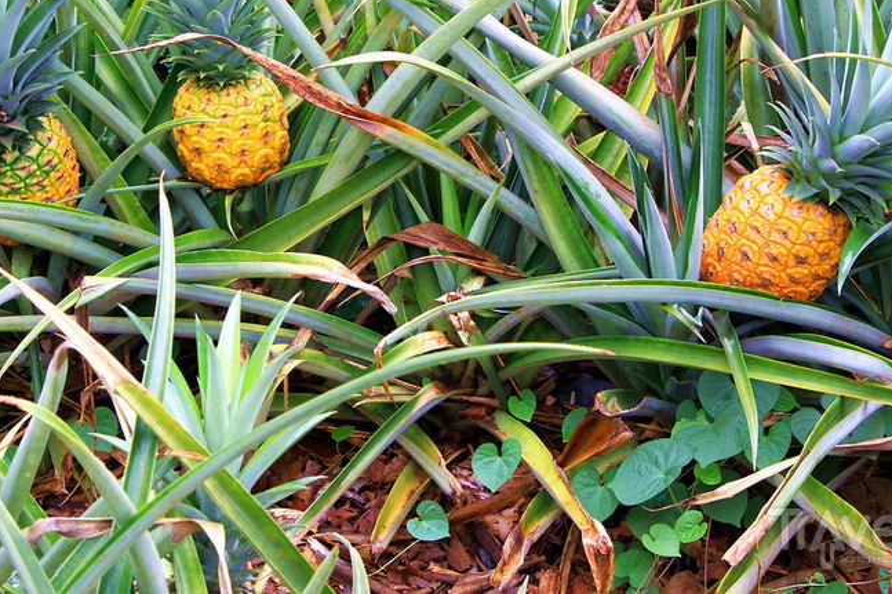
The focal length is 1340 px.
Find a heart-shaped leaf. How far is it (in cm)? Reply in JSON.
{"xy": [650, 470], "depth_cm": 113.6}
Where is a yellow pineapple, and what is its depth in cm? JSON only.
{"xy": [215, 64], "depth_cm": 122.9}
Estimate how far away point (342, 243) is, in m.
1.334
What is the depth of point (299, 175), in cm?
131.9
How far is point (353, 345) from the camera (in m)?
1.268
